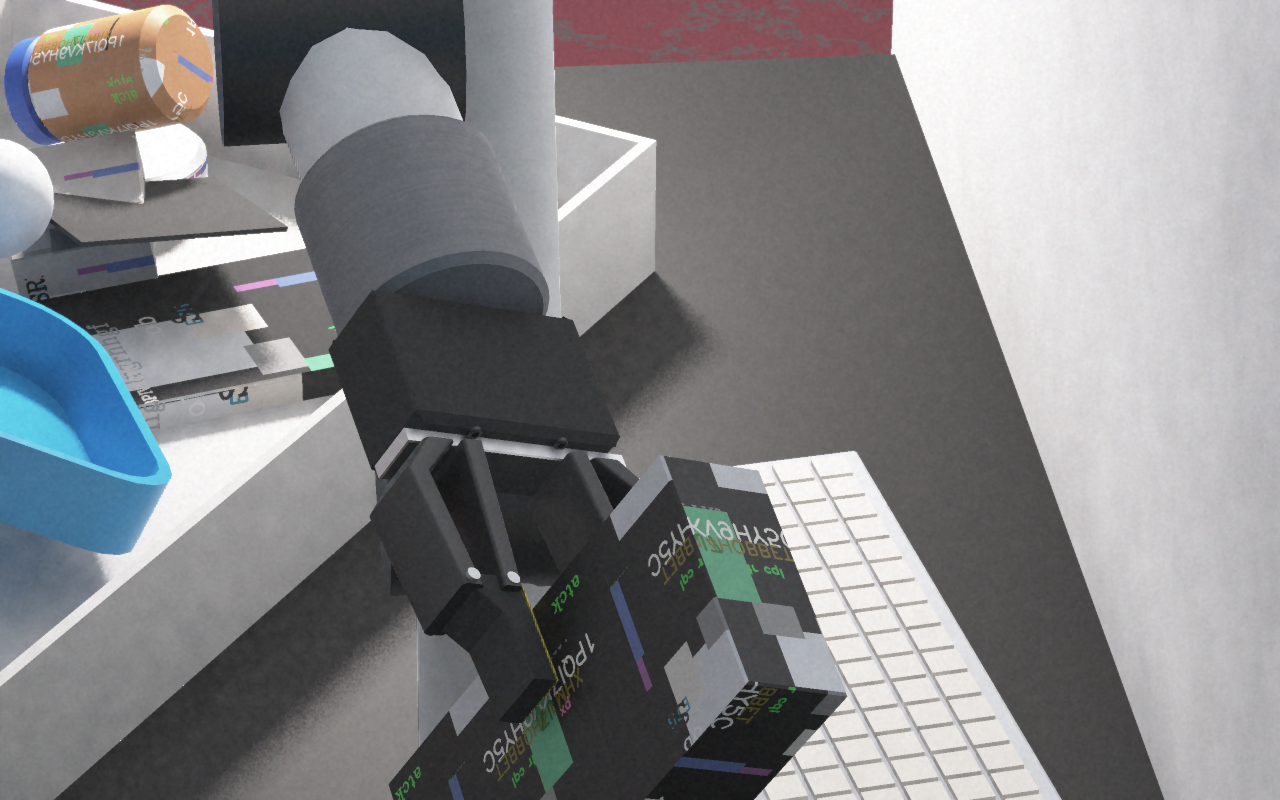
(1) Estimate depth: the box located at (655, 660).
[a] 4.3 feet
[b] 2.5 feet
Solution: a
(2) Not the pixel distance, the real one: how far is the jar located at (109, 76) from the box located at (655, 660)?
[a] 3.2 feet
[b] 6.6 feet
Solution: a
(3) What's the depth to the spot at pixel (511, 578)?
[a] 9.2 feet
[b] 4.5 feet
[c] 6.4 feet
Solution: b
(4) What distance is there between the tile located at (162, 214) and the spot at pixel (1250, 410)?
[a] 2.3 feet
[b] 4.4 feet
[c] 0.6 feet
[d] 1.2 feet
Solution: a
(5) i need the depth for the tile located at (162, 214)
[a] 7.2 feet
[b] 3.5 feet
[c] 5.0 feet
Solution: a
(6) Tell me how far into the scene the spot at pixel (626, 450) sits, measured from the camera.
[a] 6.9 feet
[b] 12.9 feet
[c] 44.8 feet
[d] 24.1 feet
Solution: a
